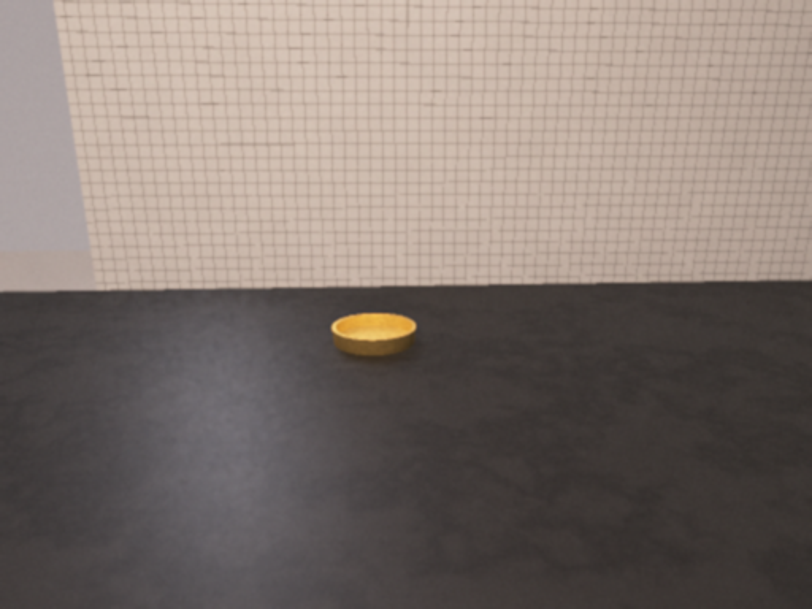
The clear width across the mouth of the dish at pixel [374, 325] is 5 cm.
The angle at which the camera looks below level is 16°.
